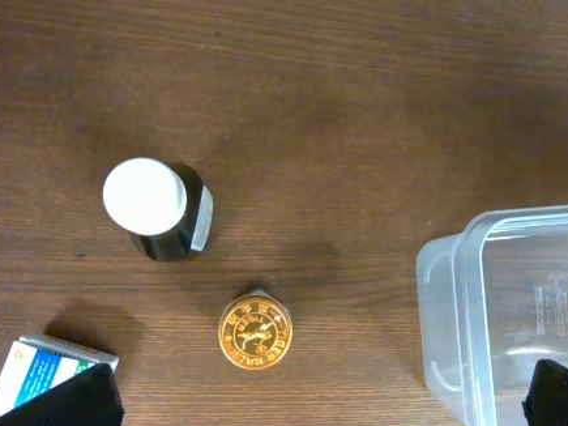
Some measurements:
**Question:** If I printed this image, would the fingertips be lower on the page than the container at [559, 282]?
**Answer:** Yes.

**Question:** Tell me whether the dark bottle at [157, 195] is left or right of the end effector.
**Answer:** Left.

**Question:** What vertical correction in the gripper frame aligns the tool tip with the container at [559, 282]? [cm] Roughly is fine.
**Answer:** Down 10 centimetres.

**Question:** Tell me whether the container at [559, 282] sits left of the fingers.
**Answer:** No.

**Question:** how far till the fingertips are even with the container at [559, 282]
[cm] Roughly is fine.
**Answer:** ~20 centimetres.

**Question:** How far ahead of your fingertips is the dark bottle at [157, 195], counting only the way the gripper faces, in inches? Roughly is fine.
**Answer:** ~3 inches.

